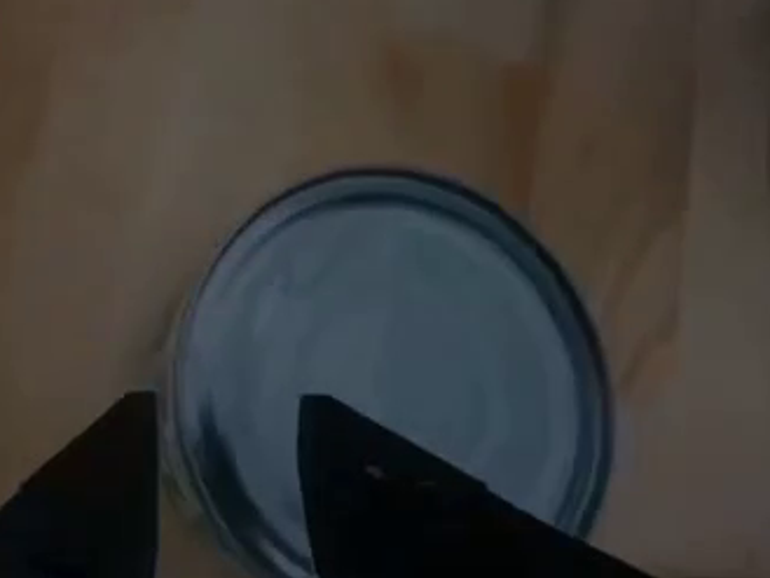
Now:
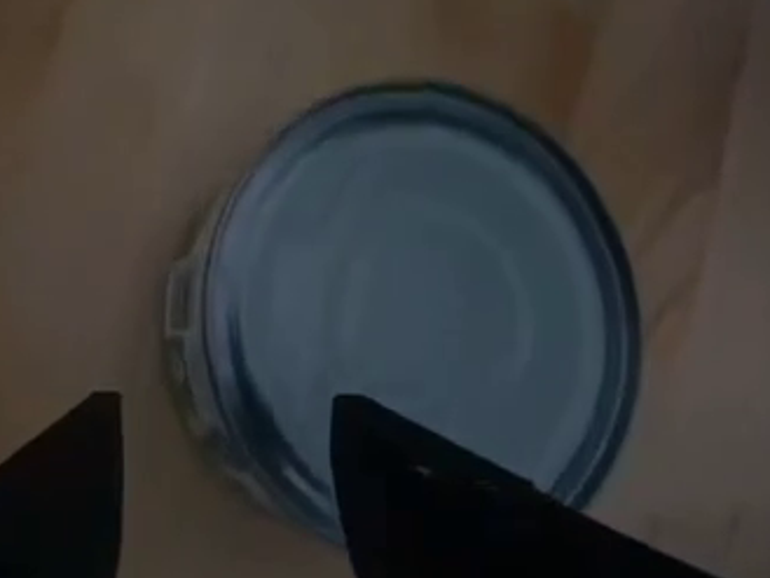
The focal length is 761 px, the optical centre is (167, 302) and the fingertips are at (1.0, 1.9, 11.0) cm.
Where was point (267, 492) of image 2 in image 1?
[247, 570]
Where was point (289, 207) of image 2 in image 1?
[257, 292]
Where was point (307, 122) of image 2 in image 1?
[268, 214]
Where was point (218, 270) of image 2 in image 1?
[189, 360]
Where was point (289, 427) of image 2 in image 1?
[263, 501]
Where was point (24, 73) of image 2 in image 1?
out of view
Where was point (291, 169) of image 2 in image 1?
[256, 258]
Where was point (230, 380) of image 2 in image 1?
[206, 465]
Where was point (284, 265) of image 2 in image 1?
[256, 344]
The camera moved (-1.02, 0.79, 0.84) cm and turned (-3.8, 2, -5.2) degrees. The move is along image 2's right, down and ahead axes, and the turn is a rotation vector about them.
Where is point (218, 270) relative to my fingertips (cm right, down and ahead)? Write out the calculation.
Same point in image 1: (189, 360)
Lens distortion: small
Corrected for the turn = (189, 360) rotated by (3.8, -2, 5.2) degrees = (159, 310)
Shift in x = 159 - 218 = -59 px
Pixels from centre = 159 - 167 = -8 px
Depth = (focal length * move right - pixels from centre * move ahead) / shift = (761 * (-1.02) - (-8) * 0.84) / (-59) = (-776.22 - (-6.72)) / (-59) = -769.5 / (-59) = 13.0 cm
Right of the camera = (x - centre x) * depth / focal length = (218 - 167) * 13.0 / 761 = 0.9 cm
Down from the camera = (y - centre y) * depth / focal length = (270 - 302) * 13.0 / 761 = -0.5 cm
Offset = (right, down, depth) - fingertips = (0.9, -0.5, 13.0) - (1.0, 1.9, 11.0) = (-0.1, -2.4, 2.0) cm
Would the fingertips close on that exact spot? no
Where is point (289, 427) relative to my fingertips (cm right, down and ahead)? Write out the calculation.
Same point in image 1: (263, 501)
Lens distortion: small
Corrected for the turn = (263, 501) rotated by (3.8, -2, 5.2) degrees = (219, 454)
Shift in x = 219 - 289 = -70 px
Pixels from centre = 219 - 167 = 52 px
Depth = (focal length * move right - pixels from centre * move ahead) / shift = (761 * (-1.02) - 52 * 0.84) / (-70) = (-776.22 - 43.68) / (-70) = -819.9 / (-70) = 11.7 cm
Right of the camera = (x - centre x) * depth / focal length = (289 - 167) * 11.7 / 761 = 1.9 cm
Down from the camera = (y - centre y) * depth / focal length = (427 - 302) * 11.7 / 761 = 1.9 cm
Offset = (right, down, depth) - fingertips = (1.9, 1.9, 11.7) - (1.0, 1.9, 11.0) = (0.9, 0.0, 0.7) cm
Would the fingertips close on that exact spot? maybe
